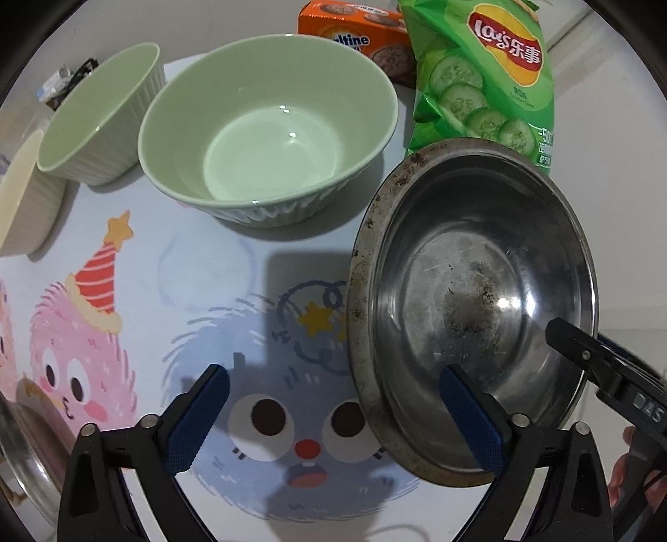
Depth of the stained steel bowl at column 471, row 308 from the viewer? 15.2 centimeters or so.
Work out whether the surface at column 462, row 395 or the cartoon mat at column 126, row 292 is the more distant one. The cartoon mat at column 126, row 292, by depth.
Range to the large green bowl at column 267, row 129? I'd estimate 14.8 centimeters.
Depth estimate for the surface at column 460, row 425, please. It's roughly 8.3 centimeters from the lens.
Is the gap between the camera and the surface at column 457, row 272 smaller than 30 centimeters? Yep.
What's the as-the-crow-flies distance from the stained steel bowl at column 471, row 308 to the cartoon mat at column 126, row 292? roughly 22.7 centimeters
